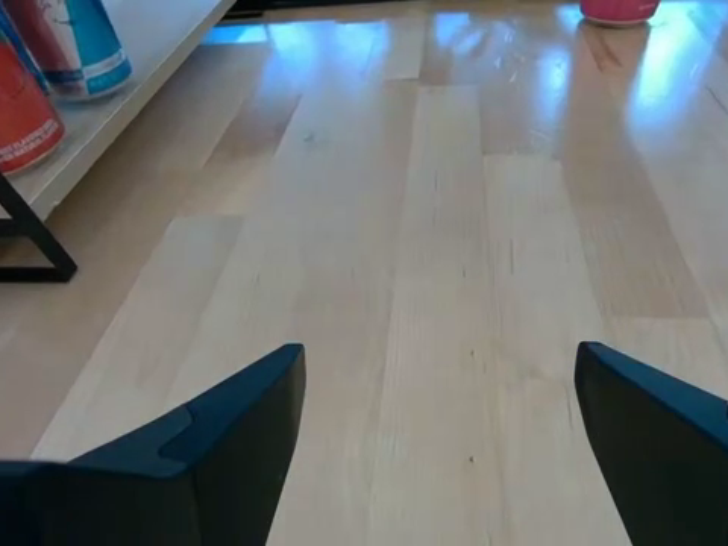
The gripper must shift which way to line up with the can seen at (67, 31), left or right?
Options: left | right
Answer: left
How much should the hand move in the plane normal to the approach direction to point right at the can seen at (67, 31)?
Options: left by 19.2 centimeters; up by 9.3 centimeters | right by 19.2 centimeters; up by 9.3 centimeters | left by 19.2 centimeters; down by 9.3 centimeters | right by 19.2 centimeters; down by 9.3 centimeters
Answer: left by 19.2 centimeters; up by 9.3 centimeters
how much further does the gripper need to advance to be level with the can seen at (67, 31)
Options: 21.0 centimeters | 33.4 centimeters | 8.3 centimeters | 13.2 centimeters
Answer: 21.0 centimeters
